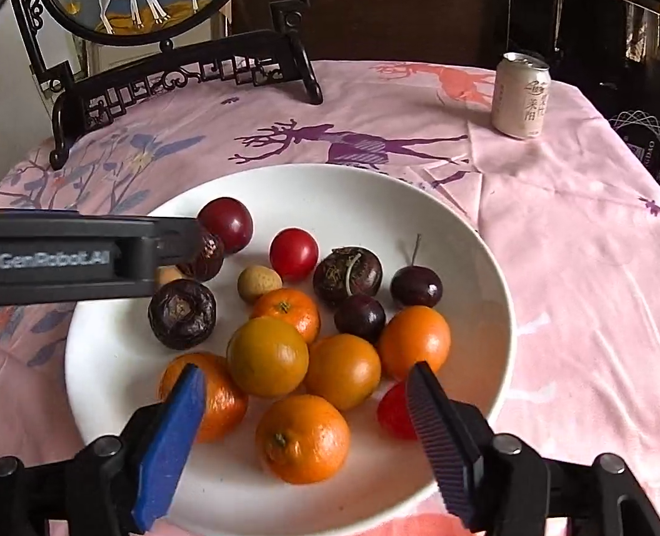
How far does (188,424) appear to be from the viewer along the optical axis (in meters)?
0.101

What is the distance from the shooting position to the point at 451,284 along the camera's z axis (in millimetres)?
224

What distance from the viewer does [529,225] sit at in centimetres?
27.7

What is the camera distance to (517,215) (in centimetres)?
28.4

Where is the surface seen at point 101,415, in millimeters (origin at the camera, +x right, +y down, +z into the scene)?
(-118, 77, 164)

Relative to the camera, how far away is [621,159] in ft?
1.112

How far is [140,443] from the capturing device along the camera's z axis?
76mm

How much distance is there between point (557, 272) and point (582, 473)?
0.208 meters

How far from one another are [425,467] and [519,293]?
0.142 m

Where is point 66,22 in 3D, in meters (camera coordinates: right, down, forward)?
(-0.344, -0.331, 0.342)

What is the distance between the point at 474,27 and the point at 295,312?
1.064 m

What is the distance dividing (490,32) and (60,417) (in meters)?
1.196

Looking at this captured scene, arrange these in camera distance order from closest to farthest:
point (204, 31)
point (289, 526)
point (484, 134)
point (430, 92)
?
point (289, 526), point (484, 134), point (430, 92), point (204, 31)

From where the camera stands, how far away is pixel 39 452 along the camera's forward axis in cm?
16.6

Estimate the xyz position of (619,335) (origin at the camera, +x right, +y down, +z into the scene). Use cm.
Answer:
(19.3, 4.4, 19.9)

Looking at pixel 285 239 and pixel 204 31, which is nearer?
pixel 285 239

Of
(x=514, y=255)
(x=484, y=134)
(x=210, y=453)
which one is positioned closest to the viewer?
(x=210, y=453)

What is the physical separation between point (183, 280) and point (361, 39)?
1.054 meters

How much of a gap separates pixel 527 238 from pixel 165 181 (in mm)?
331

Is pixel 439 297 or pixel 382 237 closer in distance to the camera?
pixel 439 297

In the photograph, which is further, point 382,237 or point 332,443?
point 382,237

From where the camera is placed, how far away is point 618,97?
1632 millimetres

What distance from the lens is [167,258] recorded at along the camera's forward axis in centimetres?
13.6
